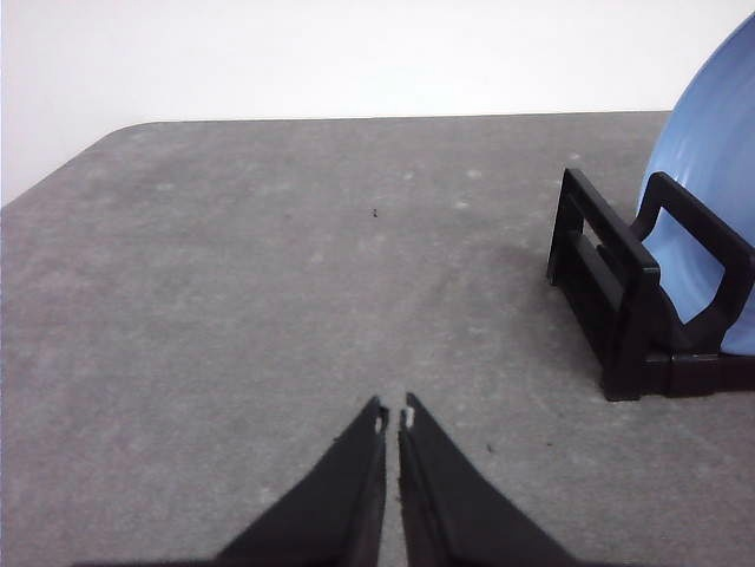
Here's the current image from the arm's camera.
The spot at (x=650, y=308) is fifty-six millimetres above the work surface.
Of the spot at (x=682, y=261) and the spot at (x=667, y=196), the spot at (x=682, y=261) is lower.
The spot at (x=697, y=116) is ninety-eight millimetres above the work surface.
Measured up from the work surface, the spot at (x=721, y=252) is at sixty-seven millimetres.
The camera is two hundred seven millimetres above the work surface.
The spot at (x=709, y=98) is one hundred nine millimetres above the work surface.
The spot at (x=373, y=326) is zero millimetres above the work surface.
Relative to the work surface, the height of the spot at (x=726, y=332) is thirty-three millimetres.
